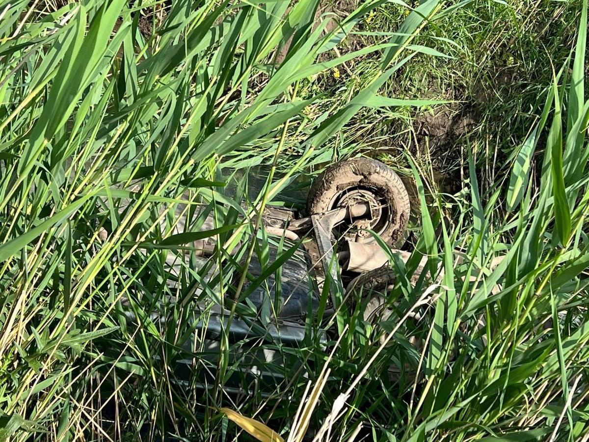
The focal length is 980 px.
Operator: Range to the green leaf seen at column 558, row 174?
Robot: It's 307.7 cm away.
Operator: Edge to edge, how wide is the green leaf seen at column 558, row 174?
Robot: Probably around 3.4 cm.
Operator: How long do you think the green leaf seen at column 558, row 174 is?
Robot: Roughly 52.7 cm at its longest.
